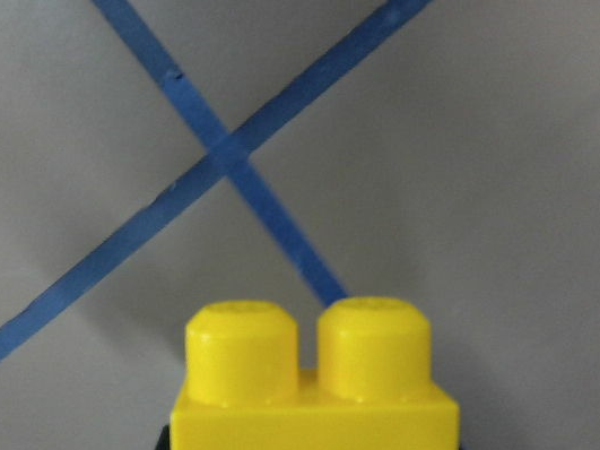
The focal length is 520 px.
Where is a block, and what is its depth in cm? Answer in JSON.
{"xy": [315, 424], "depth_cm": 11.7}
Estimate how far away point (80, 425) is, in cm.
20.1
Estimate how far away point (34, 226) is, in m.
0.194
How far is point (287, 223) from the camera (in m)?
0.193
